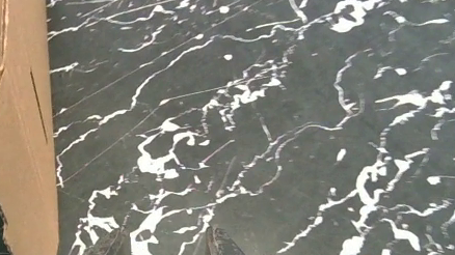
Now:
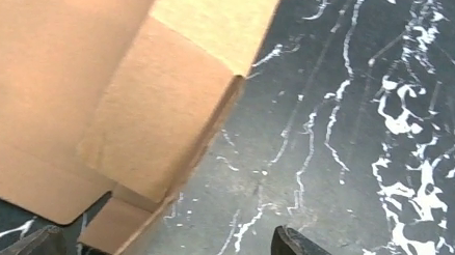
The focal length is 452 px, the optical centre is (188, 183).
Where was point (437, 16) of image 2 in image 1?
[274, 82]
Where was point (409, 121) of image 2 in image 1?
[168, 165]
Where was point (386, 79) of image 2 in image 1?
[170, 121]
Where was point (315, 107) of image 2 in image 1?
[71, 122]
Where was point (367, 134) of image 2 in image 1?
[109, 162]
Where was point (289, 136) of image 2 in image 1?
hidden
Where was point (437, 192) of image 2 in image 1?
[152, 242]
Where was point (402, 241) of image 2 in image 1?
out of view
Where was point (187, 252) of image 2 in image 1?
out of view
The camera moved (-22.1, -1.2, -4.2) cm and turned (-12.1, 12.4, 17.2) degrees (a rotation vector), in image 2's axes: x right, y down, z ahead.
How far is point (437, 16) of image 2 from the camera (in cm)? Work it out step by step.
In image 1: (274, 82)
Lens distortion: small
Without the rotation = (274, 82) rotated by (12.1, -12.4, -17.2) degrees = (128, -30)
Disparity in x = 128 - 437 = -309 px
Pixels from centre = 128 - 188 = -60 px
Depth = (focal length * move right - pixels from centre * move ahead) / disparity = (452 * (-22.1) - (-60) * (-4.2)) / (-309) = (-9989.2 - 252) / (-309) = -10241.2 / (-309) = 33.1 cm
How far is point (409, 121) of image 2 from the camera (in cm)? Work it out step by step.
In image 1: (168, 165)
Lens distortion: small
Without the rotation = (168, 165) rotated by (12.1, -12.4, -17.2) degrees = (47, 88)
Disparity in x = 47 - 409 = -362 px
Pixels from centre = 47 - 188 = -141 px
Depth = (focal length * move right - pixels from centre * move ahead) / disparity = (452 * (-22.1) - (-141) * (-4.2)) / (-362) = (-9989.2 - 592.2) / (-362) = -10581.4 / (-362) = 29.2 cm
